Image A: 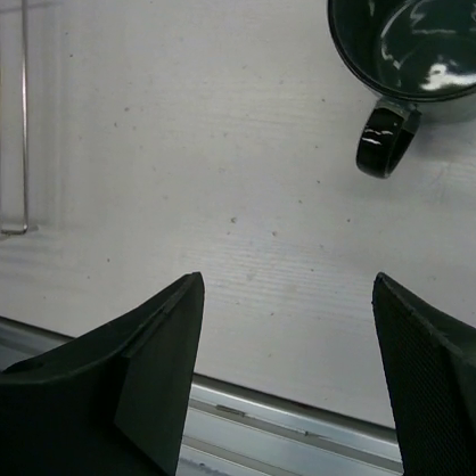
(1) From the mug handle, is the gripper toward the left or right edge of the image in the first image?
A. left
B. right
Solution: A.
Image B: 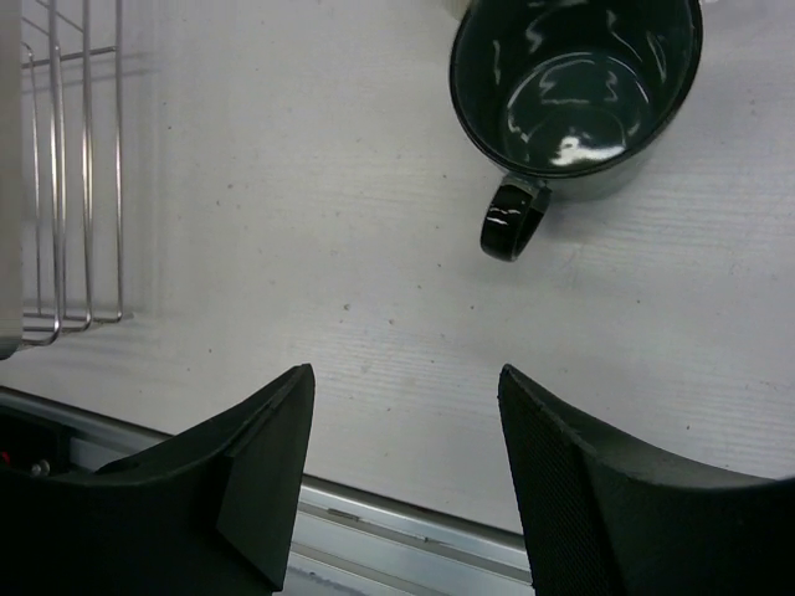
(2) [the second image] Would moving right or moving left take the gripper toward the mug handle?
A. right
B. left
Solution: A.
